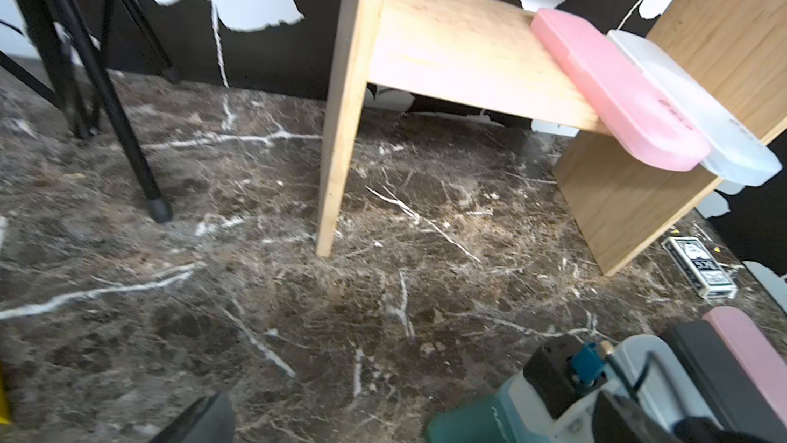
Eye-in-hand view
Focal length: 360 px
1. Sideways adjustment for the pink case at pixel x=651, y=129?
right 0.166 meters
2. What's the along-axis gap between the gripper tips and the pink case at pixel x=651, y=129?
0.190 meters
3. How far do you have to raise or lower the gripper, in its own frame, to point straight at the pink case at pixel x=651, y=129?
up 0.018 meters
